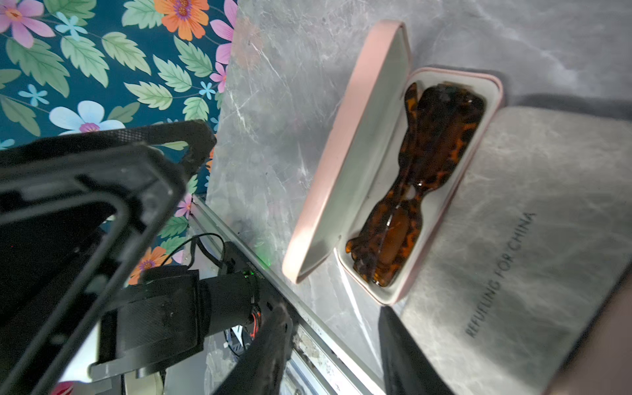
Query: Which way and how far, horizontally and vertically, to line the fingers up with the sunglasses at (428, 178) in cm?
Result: 7.2 centimetres to the right and 2.8 centimetres up, then it's aligned.
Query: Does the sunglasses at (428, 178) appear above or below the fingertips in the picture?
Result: In the picture, the sunglasses at (428, 178) is above the fingertips.
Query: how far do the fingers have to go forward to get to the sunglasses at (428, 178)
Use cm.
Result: About 8.0 centimetres.
